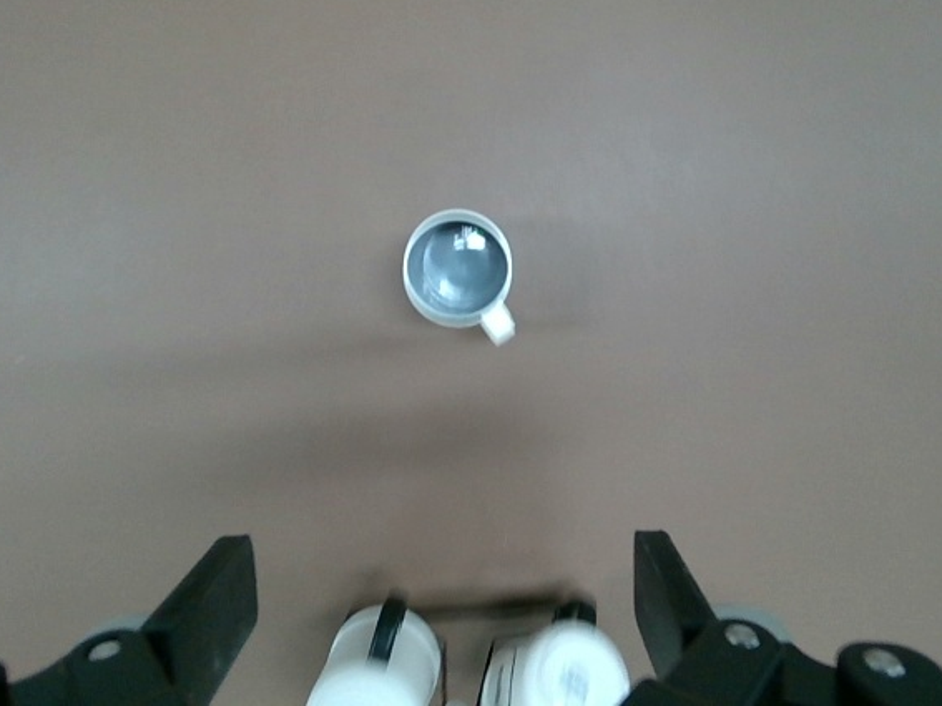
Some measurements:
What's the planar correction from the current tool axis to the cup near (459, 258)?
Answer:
0.010m left / 0.058m up
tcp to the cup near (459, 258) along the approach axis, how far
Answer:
around 0.403m
